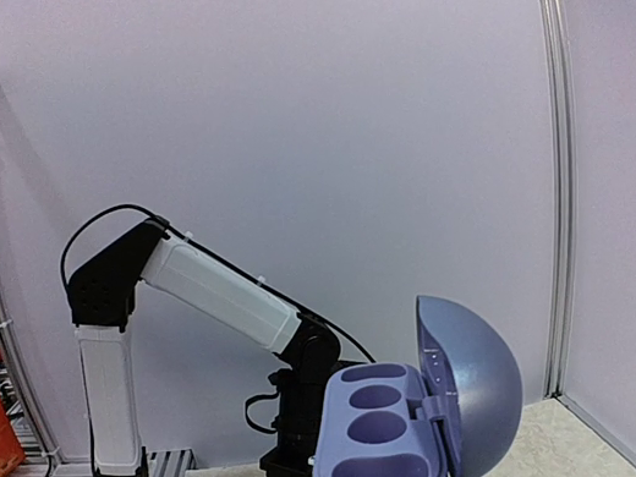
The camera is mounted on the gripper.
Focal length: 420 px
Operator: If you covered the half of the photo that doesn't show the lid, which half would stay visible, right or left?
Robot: right
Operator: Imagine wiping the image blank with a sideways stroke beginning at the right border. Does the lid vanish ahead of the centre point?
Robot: yes
